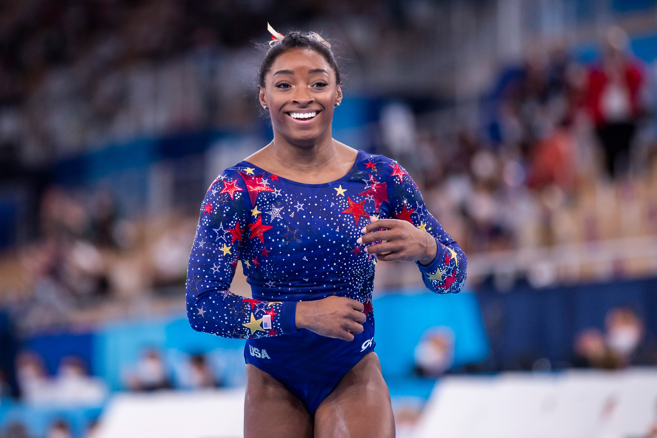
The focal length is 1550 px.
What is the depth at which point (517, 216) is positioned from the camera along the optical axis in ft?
54.6

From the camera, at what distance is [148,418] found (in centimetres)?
1566

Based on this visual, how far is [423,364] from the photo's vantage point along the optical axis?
1473cm

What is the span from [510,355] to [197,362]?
4571 millimetres

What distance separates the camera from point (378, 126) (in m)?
24.7

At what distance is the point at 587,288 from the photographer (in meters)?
13.3

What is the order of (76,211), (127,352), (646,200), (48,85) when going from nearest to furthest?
(646,200) < (127,352) < (76,211) < (48,85)

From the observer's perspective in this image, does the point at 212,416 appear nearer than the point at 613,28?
Yes

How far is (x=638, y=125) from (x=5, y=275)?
2071 centimetres

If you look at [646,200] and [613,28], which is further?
[613,28]

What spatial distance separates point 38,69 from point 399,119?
14.9 m

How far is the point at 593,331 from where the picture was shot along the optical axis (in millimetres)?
13000

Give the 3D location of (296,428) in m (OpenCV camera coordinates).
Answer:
(-0.11, 0.74, 5.50)

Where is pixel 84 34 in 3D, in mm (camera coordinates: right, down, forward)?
(-5327, -4026, 33937)

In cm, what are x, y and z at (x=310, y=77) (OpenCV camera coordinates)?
(-6, -51, 558)

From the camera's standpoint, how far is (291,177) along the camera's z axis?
18.5 ft

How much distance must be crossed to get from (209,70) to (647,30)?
10.0 metres

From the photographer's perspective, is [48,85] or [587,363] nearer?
[587,363]

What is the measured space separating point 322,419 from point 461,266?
2.63 feet

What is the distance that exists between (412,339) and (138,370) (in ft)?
15.5

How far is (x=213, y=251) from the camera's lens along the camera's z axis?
5.30 meters

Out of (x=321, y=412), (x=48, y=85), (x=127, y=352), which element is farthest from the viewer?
(x=48, y=85)

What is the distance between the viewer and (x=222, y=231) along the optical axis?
5.33 m
